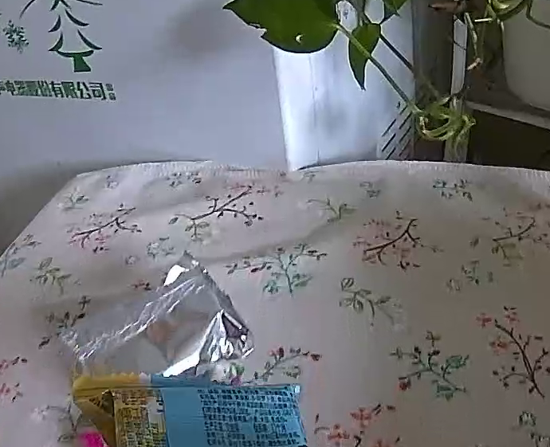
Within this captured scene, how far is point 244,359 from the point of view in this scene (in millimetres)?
294

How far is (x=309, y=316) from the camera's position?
0.317 metres

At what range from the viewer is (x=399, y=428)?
0.830 ft

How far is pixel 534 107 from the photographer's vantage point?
604 millimetres

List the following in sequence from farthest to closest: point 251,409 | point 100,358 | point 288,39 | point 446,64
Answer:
1. point 446,64
2. point 288,39
3. point 100,358
4. point 251,409

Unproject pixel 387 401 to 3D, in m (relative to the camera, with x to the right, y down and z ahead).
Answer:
(0.054, 0.082, 0.266)

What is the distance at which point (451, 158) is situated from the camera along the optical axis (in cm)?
63.9

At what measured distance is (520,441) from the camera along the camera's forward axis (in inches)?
9.44

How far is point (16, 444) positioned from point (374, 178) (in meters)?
0.291

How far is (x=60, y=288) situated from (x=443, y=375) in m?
0.236

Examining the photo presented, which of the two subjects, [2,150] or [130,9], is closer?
[130,9]

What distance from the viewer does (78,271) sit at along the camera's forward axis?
1.218 feet

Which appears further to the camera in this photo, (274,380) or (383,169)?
(383,169)

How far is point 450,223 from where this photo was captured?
1.237ft

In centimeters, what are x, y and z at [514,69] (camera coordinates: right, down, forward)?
(26.0, -17.7, 60.0)

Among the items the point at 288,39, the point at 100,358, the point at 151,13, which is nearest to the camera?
the point at 100,358

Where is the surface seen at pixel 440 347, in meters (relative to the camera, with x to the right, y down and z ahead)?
(0.085, 0.061, 0.291)

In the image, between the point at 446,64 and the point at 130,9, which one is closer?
the point at 130,9

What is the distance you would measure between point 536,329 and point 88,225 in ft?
0.998

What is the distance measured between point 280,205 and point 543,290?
18.0 centimetres

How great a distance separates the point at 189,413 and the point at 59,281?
26.0 centimetres

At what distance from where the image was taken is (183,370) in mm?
261

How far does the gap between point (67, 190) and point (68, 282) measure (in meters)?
0.125
